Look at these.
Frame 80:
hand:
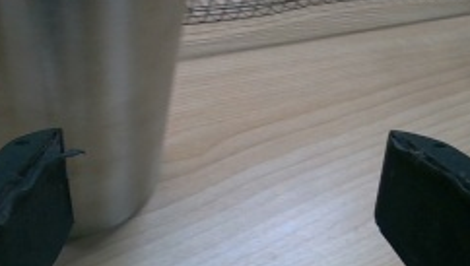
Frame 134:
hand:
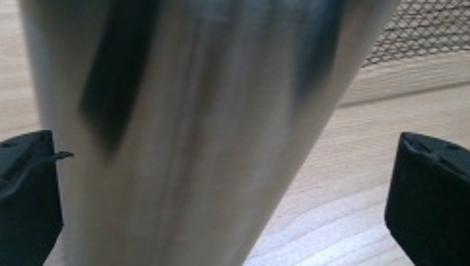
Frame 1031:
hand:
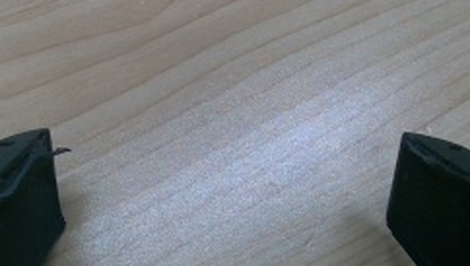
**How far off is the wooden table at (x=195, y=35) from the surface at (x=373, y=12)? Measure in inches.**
2.4

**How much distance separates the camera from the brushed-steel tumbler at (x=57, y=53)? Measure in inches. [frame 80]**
4.2

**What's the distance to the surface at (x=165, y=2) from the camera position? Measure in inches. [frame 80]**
4.7

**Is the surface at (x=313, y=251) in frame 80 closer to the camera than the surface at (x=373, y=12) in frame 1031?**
No

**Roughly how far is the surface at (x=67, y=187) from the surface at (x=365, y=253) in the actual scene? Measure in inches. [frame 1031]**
3.0

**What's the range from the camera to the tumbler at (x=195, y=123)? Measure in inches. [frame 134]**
3.4

